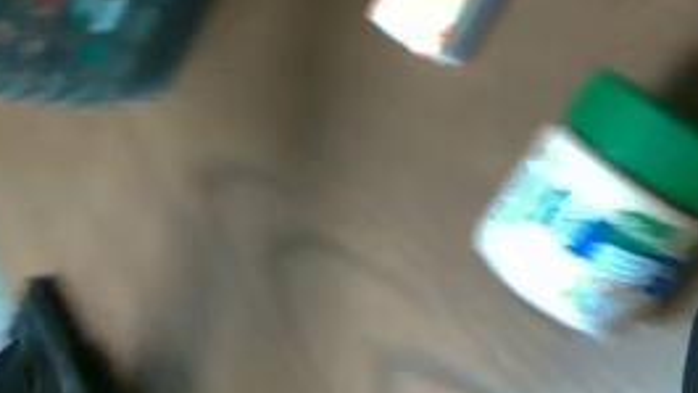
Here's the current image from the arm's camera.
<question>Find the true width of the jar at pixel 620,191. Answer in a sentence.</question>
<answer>The width of the jar at pixel 620,191 is 2.7 inches.</answer>
